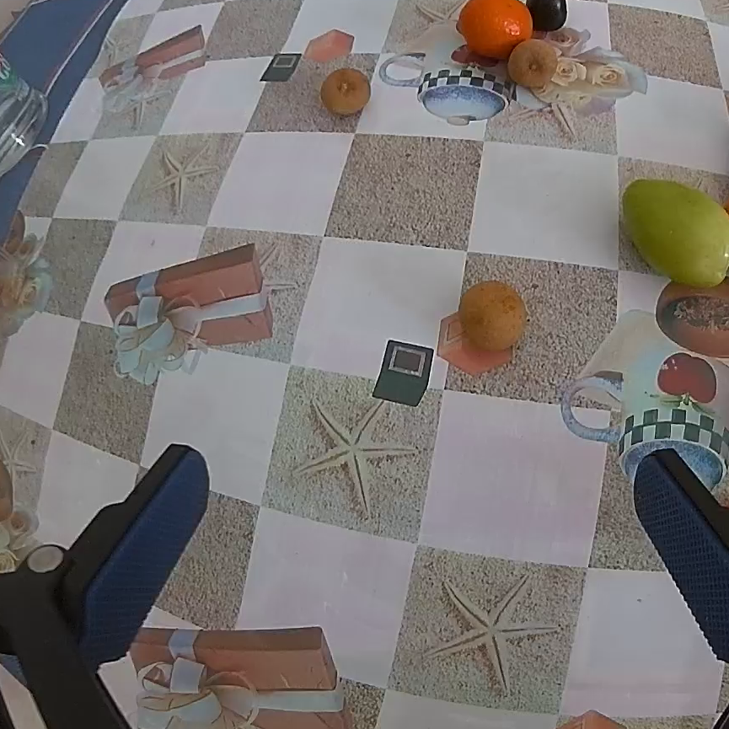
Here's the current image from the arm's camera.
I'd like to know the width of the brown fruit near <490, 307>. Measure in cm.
2.5 centimetres.
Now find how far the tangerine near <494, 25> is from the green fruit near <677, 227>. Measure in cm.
14.2 centimetres.
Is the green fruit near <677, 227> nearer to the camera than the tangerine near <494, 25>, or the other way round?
The green fruit.
